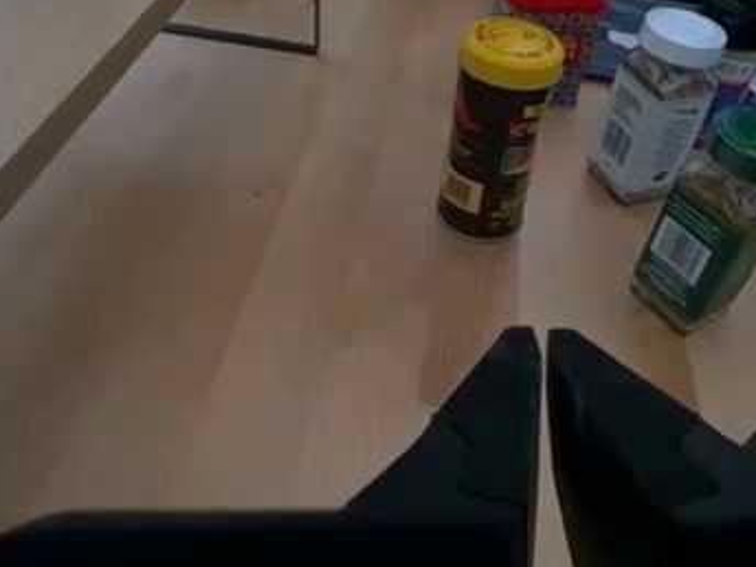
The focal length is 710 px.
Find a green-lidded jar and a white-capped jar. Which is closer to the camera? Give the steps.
Green-lidded jar: at (730, 198), depth ≈ 30.9 cm
White-capped jar: at (662, 89), depth ≈ 38.2 cm
Depths: 30.9 < 38.2
Answer: green-lidded jar
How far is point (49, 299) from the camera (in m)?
0.315
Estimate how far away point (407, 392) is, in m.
0.310
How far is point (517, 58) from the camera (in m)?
0.323
